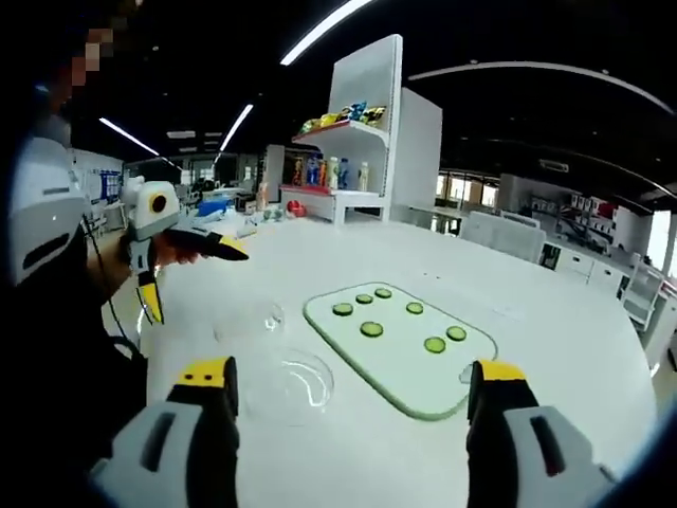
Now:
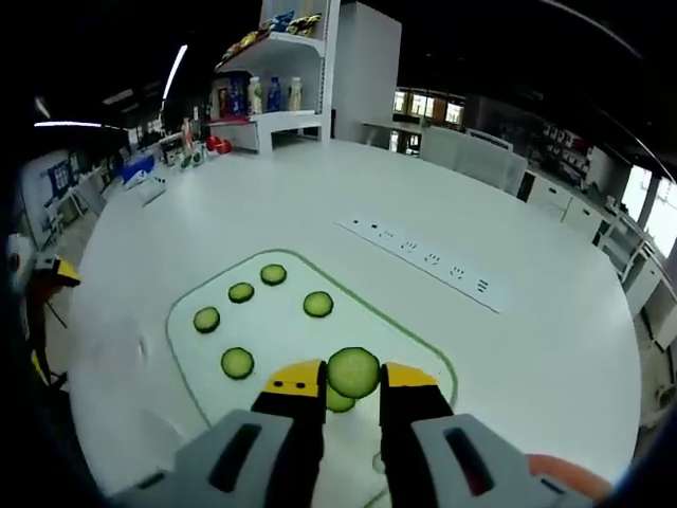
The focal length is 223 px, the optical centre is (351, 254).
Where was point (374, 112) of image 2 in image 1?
[419, 197]
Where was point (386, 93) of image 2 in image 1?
[430, 179]
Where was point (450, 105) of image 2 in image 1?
[485, 187]
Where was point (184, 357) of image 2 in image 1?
[328, 325]
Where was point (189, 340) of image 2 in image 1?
[330, 316]
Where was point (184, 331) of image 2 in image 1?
[324, 312]
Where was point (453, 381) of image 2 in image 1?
[495, 349]
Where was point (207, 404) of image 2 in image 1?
[352, 349]
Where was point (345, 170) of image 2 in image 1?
[408, 244]
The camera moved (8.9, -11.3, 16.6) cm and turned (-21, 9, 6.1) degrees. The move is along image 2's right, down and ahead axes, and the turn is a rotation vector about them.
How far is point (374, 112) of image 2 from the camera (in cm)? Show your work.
In image 1: (419, 197)
Lens distortion: too large to triangulate
Depth by eye ≈ 288.0 cm
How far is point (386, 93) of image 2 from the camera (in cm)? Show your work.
In image 1: (430, 179)
Lens distortion: too large to triangulate
Depth by eye ≈ 286.0 cm
